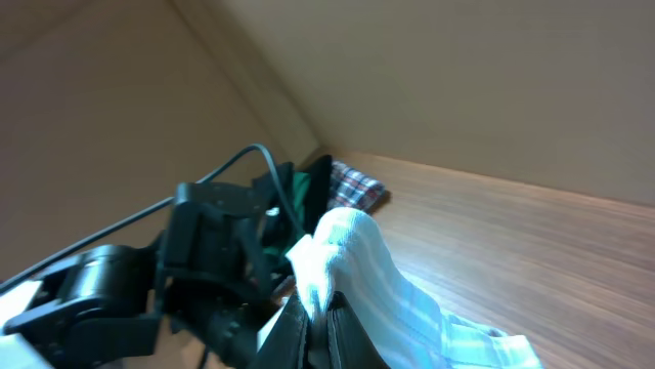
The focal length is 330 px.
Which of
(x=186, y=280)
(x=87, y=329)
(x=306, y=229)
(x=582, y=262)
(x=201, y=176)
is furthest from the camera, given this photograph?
(x=201, y=176)

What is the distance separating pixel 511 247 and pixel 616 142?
7.51 inches

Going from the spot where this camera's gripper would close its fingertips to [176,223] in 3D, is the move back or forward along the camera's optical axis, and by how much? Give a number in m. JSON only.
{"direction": "forward", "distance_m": 0.137}

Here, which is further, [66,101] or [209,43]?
[209,43]

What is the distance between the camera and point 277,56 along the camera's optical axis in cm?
82.3

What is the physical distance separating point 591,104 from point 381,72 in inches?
12.70

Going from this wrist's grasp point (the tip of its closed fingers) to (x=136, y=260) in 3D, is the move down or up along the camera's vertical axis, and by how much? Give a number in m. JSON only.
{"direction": "down", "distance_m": 0.026}

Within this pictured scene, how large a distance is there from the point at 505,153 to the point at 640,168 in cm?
16.9

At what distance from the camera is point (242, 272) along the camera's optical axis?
254 millimetres

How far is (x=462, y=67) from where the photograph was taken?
1.562ft

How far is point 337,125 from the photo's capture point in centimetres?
89.3

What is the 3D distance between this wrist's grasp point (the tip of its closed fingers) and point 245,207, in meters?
0.164

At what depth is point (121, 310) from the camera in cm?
22.0

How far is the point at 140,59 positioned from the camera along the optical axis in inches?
30.22

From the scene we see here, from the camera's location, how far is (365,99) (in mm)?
705

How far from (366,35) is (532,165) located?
34.3 centimetres

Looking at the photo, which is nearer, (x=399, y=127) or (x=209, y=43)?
(x=399, y=127)

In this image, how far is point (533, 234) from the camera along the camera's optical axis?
0.495m

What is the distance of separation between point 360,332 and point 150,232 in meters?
0.917

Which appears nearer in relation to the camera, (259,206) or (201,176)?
(259,206)

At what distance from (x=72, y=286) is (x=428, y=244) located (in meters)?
0.507

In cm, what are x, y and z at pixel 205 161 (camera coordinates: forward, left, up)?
(89.4, 32.1, 5.9)

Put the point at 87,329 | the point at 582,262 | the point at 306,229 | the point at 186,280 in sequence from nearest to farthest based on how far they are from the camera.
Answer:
the point at 87,329
the point at 186,280
the point at 582,262
the point at 306,229

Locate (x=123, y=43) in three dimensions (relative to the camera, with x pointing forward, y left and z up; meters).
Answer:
(0.743, 0.454, 0.316)

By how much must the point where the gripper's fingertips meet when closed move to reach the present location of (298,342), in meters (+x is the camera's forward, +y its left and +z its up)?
(-0.031, 0.005, 0.004)

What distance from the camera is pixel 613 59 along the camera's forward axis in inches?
13.38

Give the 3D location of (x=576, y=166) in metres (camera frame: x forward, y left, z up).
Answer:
(0.470, -0.361, 0.024)
